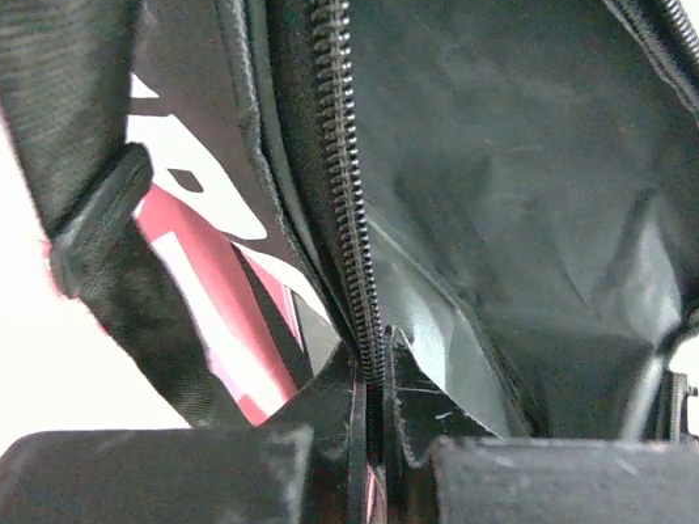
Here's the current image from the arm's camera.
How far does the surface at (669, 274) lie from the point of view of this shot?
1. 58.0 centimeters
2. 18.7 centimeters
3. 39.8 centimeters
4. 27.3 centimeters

2.

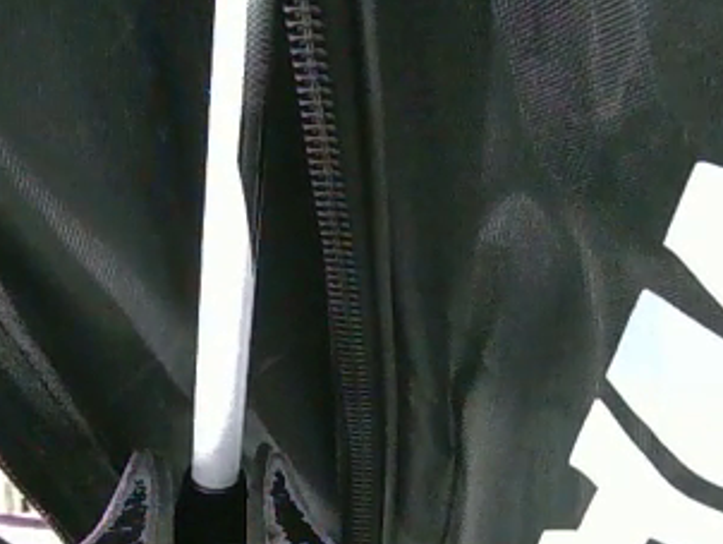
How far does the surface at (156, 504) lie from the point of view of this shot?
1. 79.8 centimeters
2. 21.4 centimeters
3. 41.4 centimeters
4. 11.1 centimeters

4.

